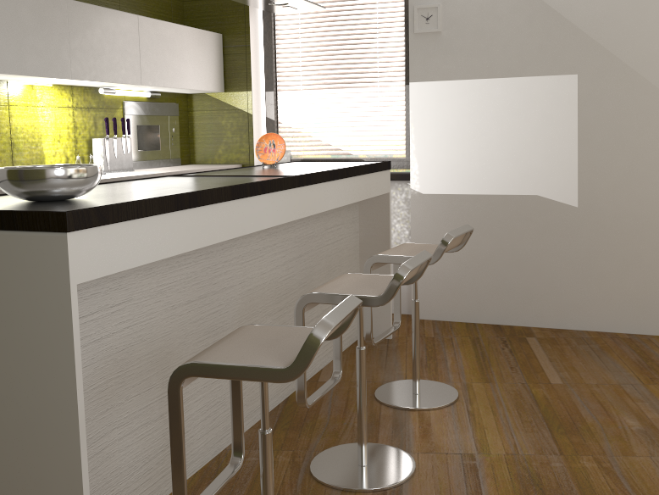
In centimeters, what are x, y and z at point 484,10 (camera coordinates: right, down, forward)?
(100, -154, 481)

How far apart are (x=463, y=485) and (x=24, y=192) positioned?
6.09 ft

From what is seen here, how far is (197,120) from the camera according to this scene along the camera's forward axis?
19.1 ft

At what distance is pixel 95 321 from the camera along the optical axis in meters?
2.40

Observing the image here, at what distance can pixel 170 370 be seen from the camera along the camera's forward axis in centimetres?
281

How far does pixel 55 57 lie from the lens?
3.98 m

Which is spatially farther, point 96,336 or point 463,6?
point 463,6

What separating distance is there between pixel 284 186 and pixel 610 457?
68.1 inches

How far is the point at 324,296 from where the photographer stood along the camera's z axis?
9.00 ft

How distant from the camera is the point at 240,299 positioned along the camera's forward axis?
10.8 ft

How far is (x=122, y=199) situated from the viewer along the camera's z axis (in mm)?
2329

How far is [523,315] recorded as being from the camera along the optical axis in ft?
16.5

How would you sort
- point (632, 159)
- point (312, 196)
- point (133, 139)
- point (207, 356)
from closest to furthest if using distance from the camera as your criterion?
point (207, 356)
point (312, 196)
point (632, 159)
point (133, 139)

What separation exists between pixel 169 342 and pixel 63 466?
2.54ft

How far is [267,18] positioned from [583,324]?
125 inches

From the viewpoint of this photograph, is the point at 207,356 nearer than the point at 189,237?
Yes

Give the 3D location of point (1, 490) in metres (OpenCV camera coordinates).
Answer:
(-0.93, 0.68, 2.17)

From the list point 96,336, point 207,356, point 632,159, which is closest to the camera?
point 207,356

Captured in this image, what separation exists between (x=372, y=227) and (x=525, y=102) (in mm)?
1290

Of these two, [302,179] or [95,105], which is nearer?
[302,179]

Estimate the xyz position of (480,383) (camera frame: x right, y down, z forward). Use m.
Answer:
(0.79, 0.71, 3.94)

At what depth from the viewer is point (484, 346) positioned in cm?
460

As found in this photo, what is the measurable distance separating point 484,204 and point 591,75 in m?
1.06
